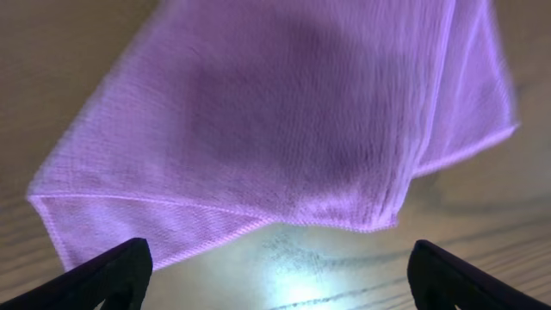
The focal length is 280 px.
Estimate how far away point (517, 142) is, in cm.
16.7
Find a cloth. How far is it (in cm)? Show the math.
Position in the image: (274, 108)
Edge pixels: (51, 154), (506, 74)
Size in pixels = √((506 - 51)² + (154 - 74)²) = 462 px
Physical size ≈ 27.6 cm
Distance from the camera = focal length · physical size / size in pixels = 280 · 27.6 / 462 = 16.7 cm
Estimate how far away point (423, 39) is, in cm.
16.2
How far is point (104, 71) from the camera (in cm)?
16.2
